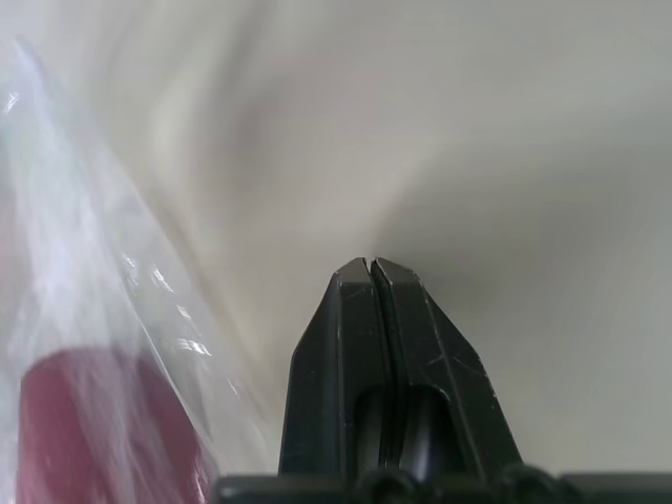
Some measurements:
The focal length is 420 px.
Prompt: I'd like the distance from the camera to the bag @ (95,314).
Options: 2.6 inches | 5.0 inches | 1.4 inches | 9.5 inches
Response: 5.0 inches

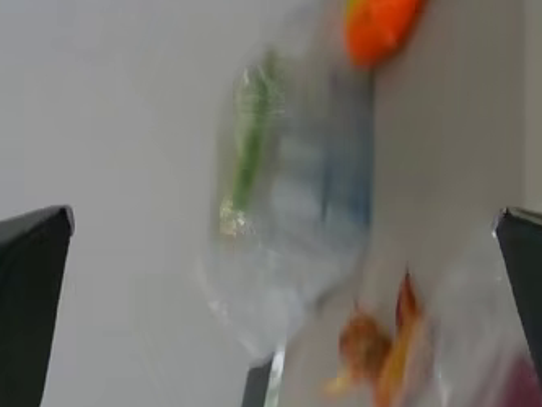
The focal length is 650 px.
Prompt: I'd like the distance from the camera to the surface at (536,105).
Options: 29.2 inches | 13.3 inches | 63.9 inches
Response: 13.3 inches

